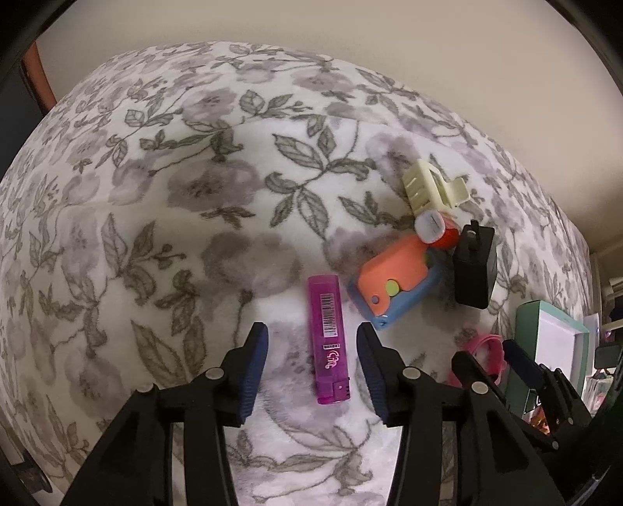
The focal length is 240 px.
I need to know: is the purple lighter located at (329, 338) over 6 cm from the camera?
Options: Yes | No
Yes
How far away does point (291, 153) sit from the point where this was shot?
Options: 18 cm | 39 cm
18 cm
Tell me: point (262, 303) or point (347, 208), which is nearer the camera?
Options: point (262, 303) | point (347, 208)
point (262, 303)
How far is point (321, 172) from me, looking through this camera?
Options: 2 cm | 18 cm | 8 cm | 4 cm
18 cm
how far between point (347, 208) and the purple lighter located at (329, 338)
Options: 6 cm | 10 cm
10 cm
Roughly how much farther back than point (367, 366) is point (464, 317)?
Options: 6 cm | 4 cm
6 cm
